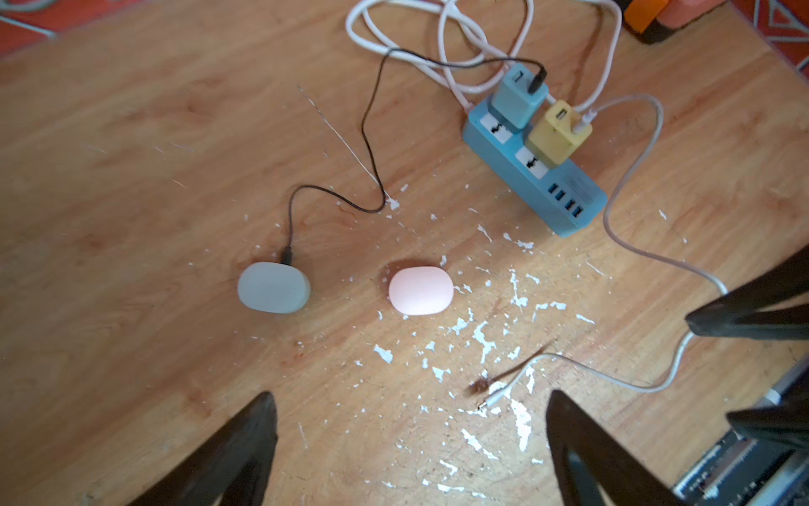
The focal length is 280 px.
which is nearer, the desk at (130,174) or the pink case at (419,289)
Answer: the pink case
